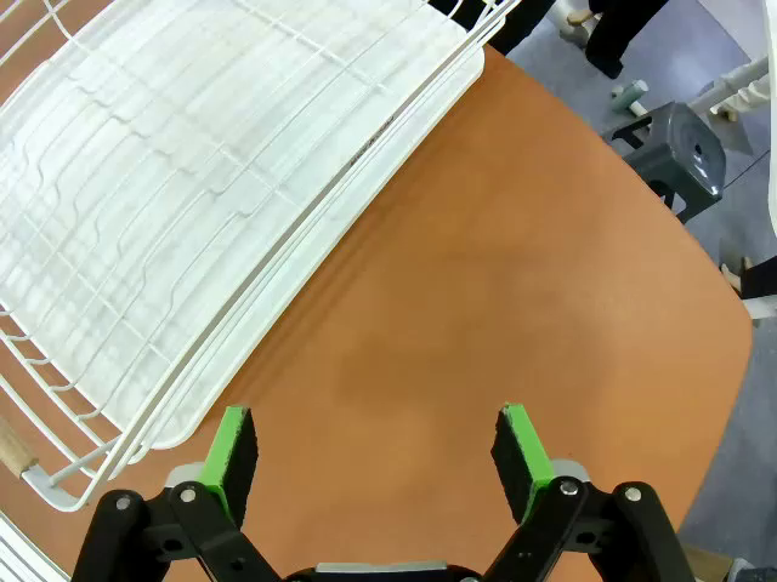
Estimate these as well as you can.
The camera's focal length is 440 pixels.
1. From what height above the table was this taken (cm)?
Roughly 30.8 cm.
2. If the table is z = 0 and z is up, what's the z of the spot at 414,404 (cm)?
Roughly 0.0 cm.
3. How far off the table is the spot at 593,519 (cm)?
Roughly 21.4 cm.
